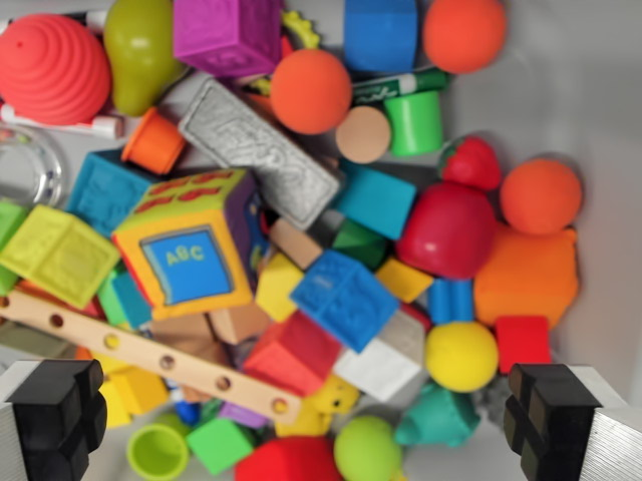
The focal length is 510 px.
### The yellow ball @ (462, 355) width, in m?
0.060 metres.

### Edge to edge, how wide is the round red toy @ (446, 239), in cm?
6.6 centimetres.

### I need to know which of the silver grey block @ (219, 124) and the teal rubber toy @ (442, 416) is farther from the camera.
The teal rubber toy.

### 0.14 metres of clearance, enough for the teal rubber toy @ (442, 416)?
Yes.

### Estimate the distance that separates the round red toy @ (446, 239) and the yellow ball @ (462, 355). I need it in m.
0.106 metres.

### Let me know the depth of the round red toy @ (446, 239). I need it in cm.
38.4 centimetres.

